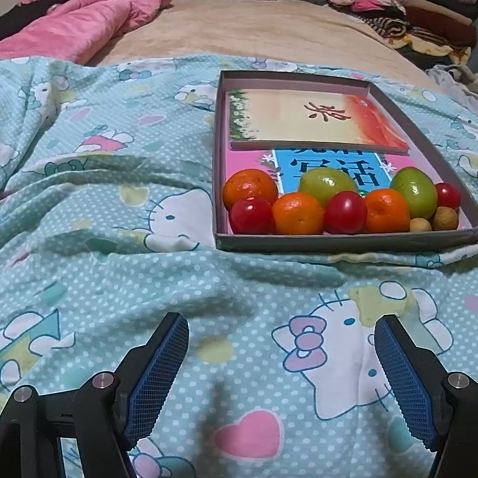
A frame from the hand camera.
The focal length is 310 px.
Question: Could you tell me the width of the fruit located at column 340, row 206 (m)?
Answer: 0.028 m.

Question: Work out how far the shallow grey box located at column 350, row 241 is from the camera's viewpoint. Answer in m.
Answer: 0.197 m.

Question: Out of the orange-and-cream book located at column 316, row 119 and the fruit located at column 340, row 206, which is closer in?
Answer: The fruit.

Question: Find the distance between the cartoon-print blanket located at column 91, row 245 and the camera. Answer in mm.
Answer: 183 mm.

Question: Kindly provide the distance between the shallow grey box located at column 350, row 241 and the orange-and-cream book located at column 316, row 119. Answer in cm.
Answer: 19.6 cm.

